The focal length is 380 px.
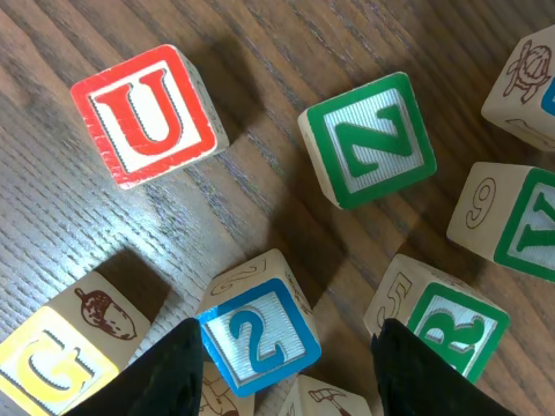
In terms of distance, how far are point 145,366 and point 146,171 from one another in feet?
0.168

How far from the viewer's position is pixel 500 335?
11.2cm

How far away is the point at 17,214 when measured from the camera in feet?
0.436

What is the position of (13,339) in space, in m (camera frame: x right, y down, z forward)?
(-0.076, 0.038, 0.108)

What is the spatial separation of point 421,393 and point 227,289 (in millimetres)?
69

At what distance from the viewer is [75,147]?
0.426ft

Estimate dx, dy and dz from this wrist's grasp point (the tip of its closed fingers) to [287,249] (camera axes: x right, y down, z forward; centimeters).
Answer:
(0.2, -1.9, 4.2)

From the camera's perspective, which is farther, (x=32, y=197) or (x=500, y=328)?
(x=32, y=197)

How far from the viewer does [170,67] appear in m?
0.097

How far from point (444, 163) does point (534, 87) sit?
0.036m

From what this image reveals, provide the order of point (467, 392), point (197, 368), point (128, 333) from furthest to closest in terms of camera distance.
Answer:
point (128, 333), point (197, 368), point (467, 392)

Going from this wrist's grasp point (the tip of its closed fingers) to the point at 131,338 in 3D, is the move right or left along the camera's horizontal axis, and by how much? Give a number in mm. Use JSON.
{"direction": "left", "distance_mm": 50}

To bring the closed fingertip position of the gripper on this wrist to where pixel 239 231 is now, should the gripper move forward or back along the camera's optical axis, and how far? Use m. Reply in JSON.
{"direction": "forward", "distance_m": 0.040}

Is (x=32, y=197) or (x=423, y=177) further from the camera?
(x=32, y=197)

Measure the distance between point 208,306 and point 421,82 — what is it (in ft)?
0.336

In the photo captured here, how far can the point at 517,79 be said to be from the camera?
0.117m

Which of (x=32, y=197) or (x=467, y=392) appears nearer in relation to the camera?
(x=467, y=392)

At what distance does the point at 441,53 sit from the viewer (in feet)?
0.417

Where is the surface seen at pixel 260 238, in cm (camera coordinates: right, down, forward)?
(-0.6, 1.1, 13.6)

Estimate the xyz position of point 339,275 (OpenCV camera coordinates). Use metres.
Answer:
(0.023, 0.025, 0.139)

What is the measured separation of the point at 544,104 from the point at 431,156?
0.035 meters

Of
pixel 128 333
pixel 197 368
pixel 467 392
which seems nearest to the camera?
pixel 467 392

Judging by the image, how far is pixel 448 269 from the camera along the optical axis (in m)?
0.140

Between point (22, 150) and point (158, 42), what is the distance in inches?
2.35

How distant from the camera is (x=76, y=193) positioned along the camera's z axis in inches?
5.20

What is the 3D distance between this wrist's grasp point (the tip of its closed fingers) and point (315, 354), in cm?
2.1

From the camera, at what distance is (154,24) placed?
0.124 meters
